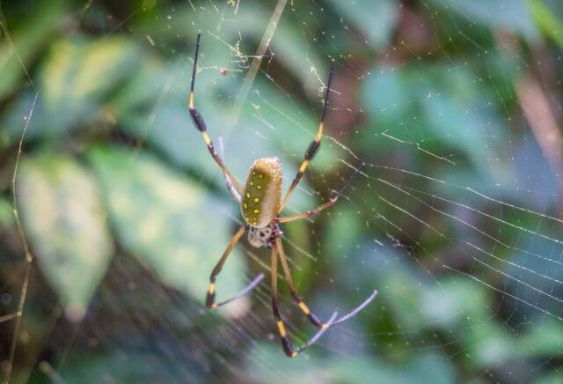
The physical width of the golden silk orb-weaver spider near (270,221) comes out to 59 mm.
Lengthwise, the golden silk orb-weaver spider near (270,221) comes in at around 110 mm.
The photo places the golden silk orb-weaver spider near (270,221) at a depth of 299 mm.
